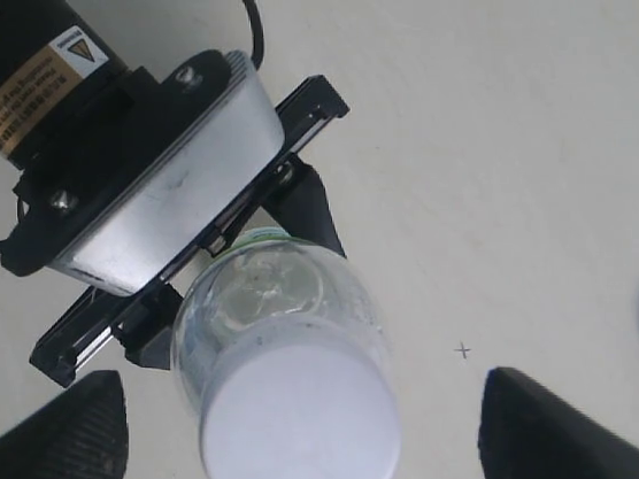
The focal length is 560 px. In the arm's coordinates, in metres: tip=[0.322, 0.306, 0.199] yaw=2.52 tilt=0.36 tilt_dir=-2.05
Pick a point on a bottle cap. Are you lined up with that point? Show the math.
Bottle cap: at (299, 441)
Spot straight below the gripper: (307, 413)
Gap right in the picture ≈ -0.001 m
Gap up in the picture ≈ -0.003 m
Picture right, in the arm's axes = (cos(yaw), sin(yaw)) = (cos(2.52), sin(2.52)) = (-0.813, 0.582)
Picture up, in the arm's axes = (-sin(yaw), cos(yaw)) = (-0.582, -0.813)
Move = gap right * picture right + gap up * picture up = -0.001 * (-0.813, 0.582) + (-0.003) * (-0.582, -0.813) = (0.003, 0.002) m
Goal = tip + move = (0.322, 0.306) + (0.003, 0.002) = (0.325, 0.308) m
Length of the move = sqrt(0.003^2 + 0.002^2) = 0.004 m
Lined up (within 0.02 m)? 0.004 < 0.02, so yes
